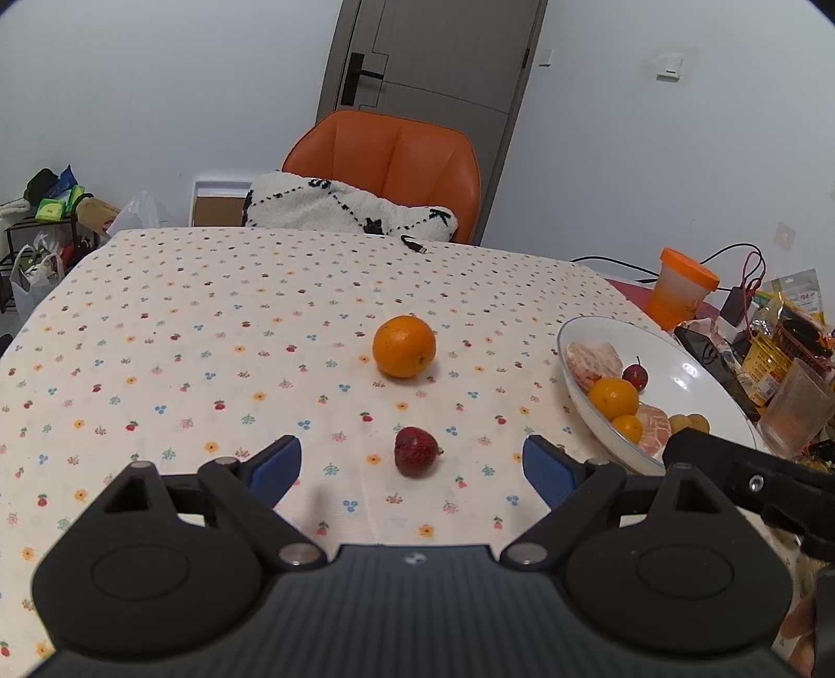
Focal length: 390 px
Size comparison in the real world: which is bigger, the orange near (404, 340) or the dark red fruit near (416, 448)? the orange
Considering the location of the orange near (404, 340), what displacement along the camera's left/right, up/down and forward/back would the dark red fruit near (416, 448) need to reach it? left by 7 mm, then up by 56 mm, then forward by 55 mm
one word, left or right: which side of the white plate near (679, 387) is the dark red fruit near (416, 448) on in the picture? left
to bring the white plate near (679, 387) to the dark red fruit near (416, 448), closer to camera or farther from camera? closer
